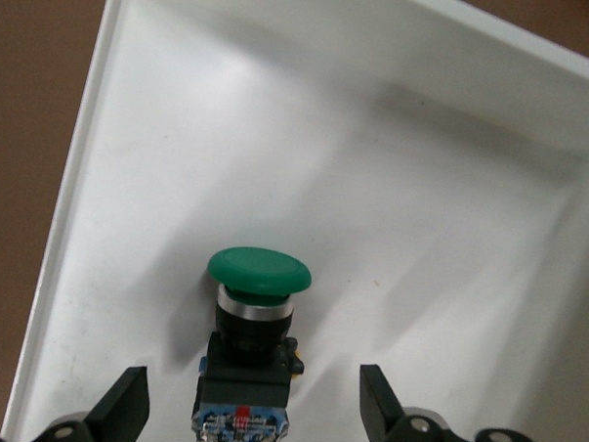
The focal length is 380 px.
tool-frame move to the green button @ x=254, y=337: 0.2 cm right; 2.6 cm up; 2.5 cm back.
